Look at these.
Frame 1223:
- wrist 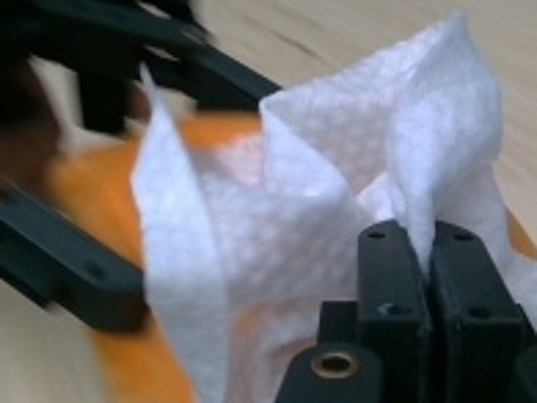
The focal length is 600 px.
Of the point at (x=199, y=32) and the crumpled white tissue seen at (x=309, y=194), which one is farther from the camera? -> point at (x=199, y=32)
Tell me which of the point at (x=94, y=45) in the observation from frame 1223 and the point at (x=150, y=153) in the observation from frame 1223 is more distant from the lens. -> point at (x=94, y=45) in the observation from frame 1223
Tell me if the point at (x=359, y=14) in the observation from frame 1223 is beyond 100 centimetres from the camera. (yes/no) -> No
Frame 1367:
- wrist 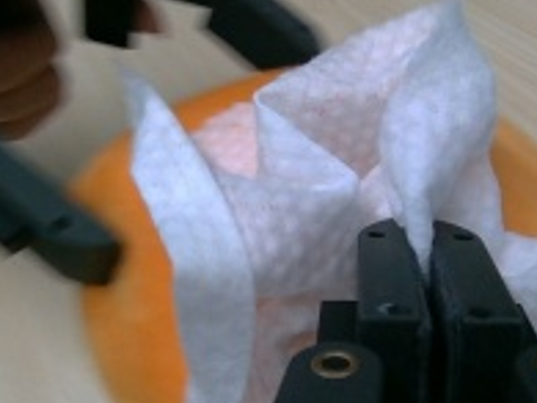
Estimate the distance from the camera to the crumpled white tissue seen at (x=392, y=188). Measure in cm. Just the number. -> 11.2
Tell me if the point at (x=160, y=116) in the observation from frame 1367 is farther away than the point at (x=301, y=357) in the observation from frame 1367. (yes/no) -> Yes
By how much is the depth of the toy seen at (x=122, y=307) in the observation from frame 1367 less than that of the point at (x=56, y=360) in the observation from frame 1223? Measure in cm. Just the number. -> 13.9
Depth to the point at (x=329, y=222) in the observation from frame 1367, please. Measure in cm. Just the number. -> 10.9
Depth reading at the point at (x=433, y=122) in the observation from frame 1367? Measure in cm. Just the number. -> 11.7
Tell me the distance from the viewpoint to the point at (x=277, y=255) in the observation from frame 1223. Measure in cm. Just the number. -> 10.3
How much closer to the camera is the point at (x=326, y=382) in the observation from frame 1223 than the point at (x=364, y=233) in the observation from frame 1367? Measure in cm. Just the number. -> 3.7
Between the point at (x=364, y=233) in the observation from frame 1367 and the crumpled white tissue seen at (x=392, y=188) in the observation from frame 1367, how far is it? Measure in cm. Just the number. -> 1.6
